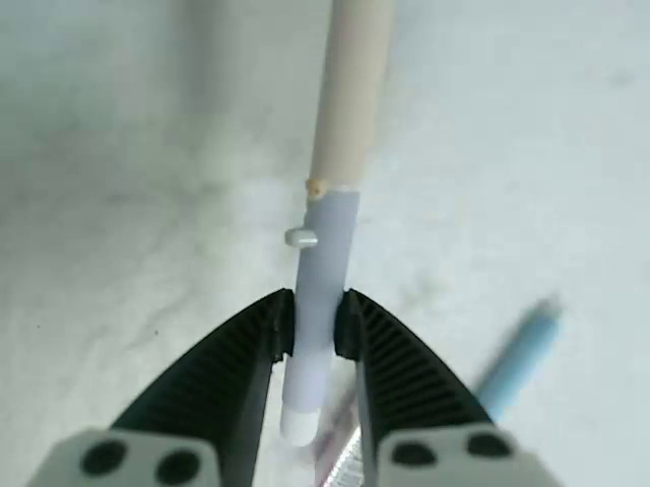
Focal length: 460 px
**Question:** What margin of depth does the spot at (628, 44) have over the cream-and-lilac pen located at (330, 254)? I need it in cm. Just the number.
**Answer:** 3.3

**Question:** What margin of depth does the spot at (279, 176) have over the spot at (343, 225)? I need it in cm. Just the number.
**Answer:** 3.6

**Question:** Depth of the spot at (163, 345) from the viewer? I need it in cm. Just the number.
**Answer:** 18.0

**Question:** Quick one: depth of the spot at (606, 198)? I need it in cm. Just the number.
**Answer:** 17.8

